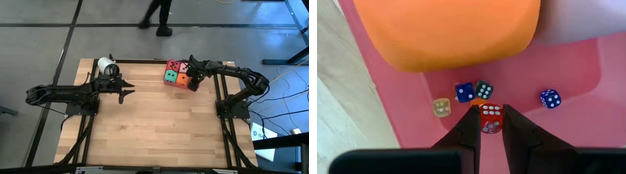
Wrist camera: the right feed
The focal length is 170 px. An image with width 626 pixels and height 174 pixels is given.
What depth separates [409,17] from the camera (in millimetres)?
65

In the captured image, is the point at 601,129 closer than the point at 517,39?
No

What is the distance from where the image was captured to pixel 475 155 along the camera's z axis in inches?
2.46

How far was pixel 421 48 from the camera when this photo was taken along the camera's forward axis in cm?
7.0

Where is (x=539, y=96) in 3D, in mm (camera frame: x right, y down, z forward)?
(66, 10, 167)

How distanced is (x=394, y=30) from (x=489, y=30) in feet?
0.122

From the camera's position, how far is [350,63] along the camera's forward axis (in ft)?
0.468

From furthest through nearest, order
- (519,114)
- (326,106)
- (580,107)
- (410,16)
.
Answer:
1. (580,107)
2. (326,106)
3. (519,114)
4. (410,16)

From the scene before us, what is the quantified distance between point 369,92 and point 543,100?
15.5 cm

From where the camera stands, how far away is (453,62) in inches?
2.95

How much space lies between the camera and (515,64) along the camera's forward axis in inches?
6.27

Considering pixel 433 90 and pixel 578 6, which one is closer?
pixel 578 6

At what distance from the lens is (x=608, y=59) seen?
0.163 meters

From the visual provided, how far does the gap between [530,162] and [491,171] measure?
127 millimetres

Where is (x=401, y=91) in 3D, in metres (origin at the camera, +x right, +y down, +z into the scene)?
(-0.060, 0.003, 0.149)

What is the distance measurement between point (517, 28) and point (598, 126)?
169 millimetres

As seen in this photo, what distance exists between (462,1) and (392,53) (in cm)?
3.7

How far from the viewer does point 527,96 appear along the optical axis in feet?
0.544

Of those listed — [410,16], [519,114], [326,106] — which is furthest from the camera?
[326,106]

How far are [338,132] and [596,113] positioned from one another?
0.808ft

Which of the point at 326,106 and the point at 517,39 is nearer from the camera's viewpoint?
the point at 517,39

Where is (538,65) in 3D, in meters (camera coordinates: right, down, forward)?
(0.063, -0.020, 0.161)

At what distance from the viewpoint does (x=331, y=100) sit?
0.484 ft
